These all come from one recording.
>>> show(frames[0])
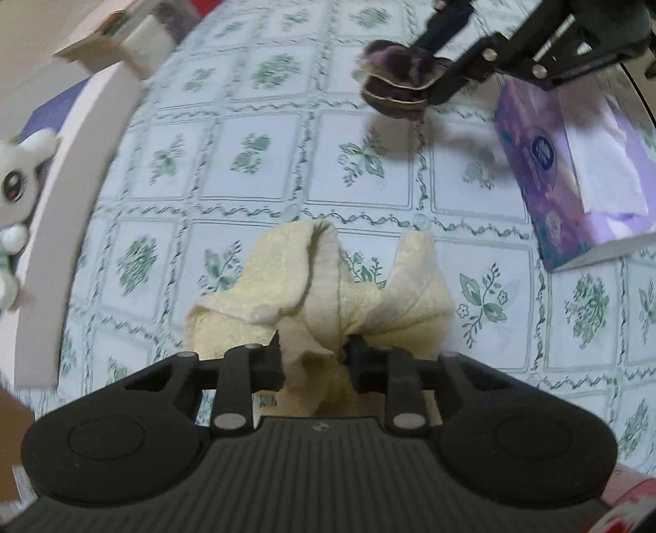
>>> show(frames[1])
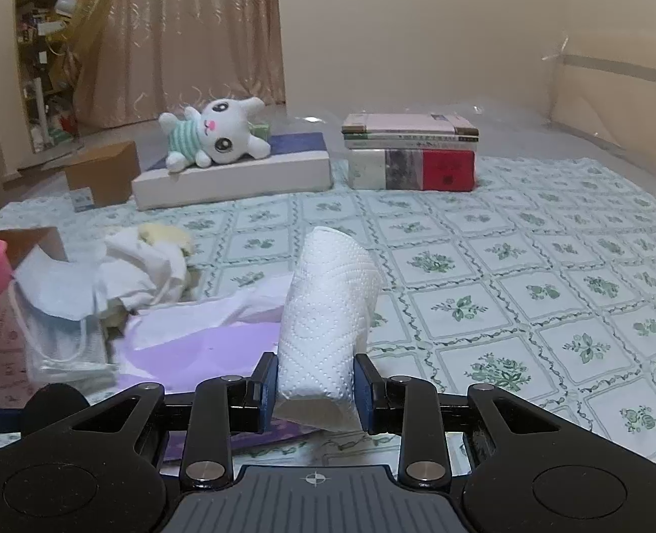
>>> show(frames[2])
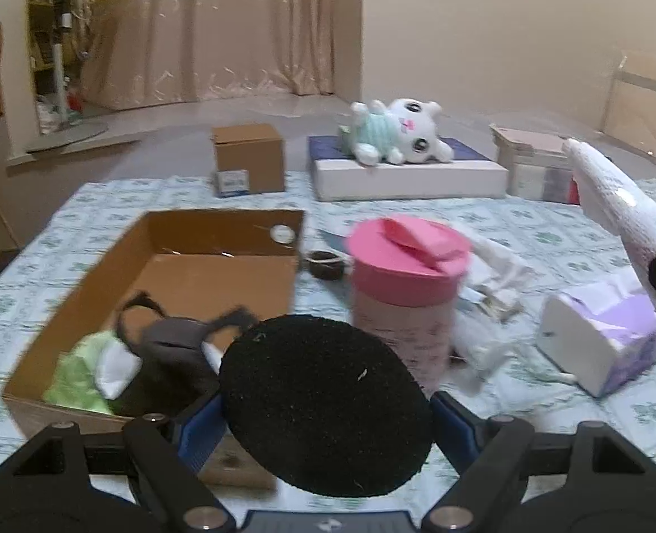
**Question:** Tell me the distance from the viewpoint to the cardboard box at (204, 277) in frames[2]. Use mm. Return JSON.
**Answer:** {"result_mm": 491}

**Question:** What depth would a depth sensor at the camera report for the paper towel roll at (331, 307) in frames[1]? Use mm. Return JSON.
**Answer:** {"result_mm": 150}

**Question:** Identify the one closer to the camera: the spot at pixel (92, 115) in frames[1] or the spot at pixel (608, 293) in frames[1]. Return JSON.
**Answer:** {"result": "spot at pixel (608, 293) in frames[1]"}

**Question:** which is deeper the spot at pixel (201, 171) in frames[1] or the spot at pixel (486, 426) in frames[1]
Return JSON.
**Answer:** {"result": "spot at pixel (201, 171) in frames[1]"}

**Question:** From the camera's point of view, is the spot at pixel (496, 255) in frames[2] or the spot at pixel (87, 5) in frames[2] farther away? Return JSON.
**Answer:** {"result": "spot at pixel (87, 5) in frames[2]"}

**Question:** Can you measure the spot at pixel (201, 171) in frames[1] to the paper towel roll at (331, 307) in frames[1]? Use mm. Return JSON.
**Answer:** {"result_mm": 532}

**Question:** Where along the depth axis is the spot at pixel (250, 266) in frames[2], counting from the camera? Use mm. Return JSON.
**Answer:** {"result_mm": 515}

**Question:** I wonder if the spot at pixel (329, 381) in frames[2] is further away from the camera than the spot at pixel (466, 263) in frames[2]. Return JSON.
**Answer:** {"result": false}

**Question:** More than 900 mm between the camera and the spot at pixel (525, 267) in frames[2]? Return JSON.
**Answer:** {"result": false}

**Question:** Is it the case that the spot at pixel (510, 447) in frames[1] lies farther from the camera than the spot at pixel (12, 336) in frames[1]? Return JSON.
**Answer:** {"result": false}

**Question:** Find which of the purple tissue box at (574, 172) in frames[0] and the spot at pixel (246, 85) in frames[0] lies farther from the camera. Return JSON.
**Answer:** {"result": "spot at pixel (246, 85) in frames[0]"}

